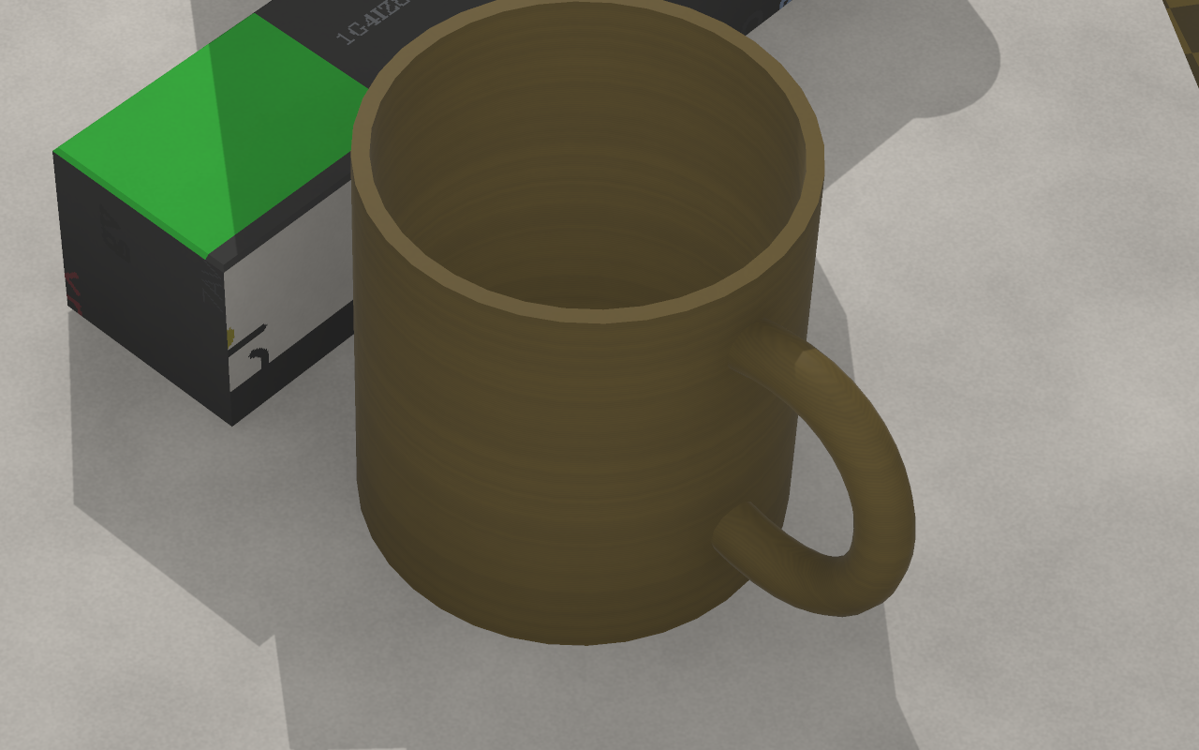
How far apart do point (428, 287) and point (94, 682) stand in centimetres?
9.8

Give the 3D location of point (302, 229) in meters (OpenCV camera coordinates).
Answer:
(-0.052, -0.025, 0.666)

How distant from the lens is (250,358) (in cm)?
67.5

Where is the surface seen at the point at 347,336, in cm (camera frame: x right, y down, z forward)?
(-4.6, -0.7, 69.7)

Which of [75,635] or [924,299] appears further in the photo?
[924,299]

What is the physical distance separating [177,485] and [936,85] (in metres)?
0.176

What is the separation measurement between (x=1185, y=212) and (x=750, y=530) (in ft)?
0.443

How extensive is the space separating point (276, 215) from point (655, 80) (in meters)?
0.069

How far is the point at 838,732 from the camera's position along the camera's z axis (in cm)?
64.3

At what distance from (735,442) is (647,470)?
1.7cm

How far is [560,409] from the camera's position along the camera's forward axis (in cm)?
60.9

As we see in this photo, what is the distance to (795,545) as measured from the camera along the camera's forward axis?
0.638 m

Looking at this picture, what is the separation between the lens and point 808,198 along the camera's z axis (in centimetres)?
61.4

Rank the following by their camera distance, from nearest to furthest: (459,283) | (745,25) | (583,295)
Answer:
(459,283) < (583,295) < (745,25)

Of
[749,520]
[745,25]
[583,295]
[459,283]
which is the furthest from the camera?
[745,25]

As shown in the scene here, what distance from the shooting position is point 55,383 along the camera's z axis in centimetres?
68.9

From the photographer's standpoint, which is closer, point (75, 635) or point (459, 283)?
point (459, 283)

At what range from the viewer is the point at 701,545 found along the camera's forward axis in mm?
643

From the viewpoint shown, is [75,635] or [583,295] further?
[583,295]

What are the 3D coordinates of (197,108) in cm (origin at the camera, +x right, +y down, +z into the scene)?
(-7.1, -4.7, 67.9)

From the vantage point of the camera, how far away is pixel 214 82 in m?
0.684

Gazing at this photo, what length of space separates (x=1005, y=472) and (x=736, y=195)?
2.85 inches

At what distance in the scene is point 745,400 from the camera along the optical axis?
623 mm
